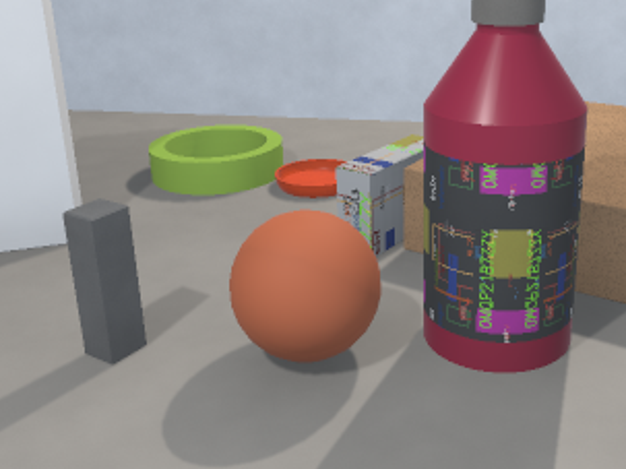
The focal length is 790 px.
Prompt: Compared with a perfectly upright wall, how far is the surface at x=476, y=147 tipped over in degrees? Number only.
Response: 0

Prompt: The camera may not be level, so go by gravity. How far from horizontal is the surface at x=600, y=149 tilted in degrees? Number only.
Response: 0

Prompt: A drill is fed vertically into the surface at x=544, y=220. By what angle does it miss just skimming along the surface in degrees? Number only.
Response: 0

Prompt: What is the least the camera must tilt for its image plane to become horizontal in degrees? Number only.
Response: 67

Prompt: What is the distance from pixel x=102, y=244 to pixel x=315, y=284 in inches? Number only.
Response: 3.7

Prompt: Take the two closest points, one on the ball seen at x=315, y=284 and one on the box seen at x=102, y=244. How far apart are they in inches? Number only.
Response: 1.7

